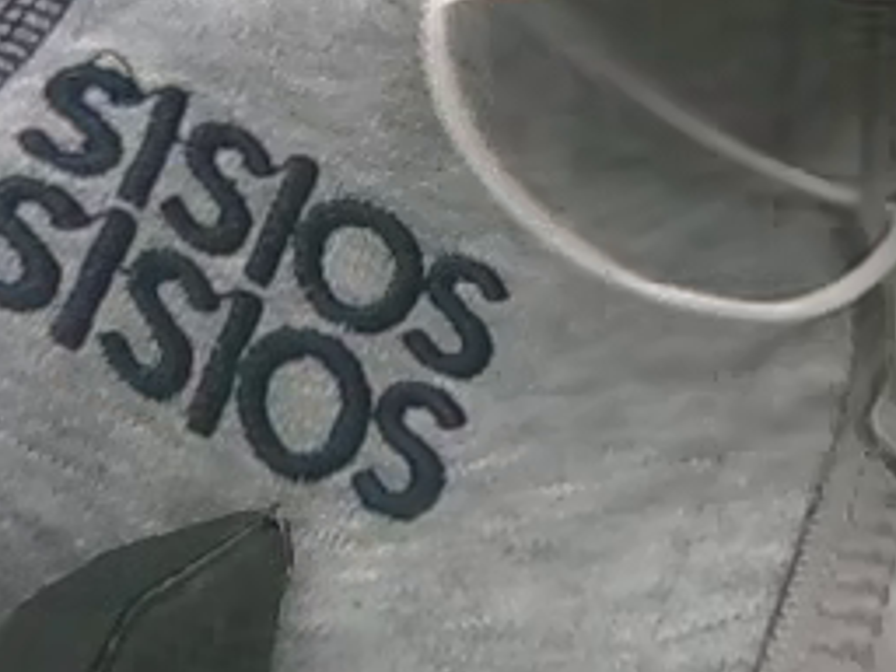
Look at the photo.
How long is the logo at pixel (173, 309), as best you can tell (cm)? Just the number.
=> 4.0
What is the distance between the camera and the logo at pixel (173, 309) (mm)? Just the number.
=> 108
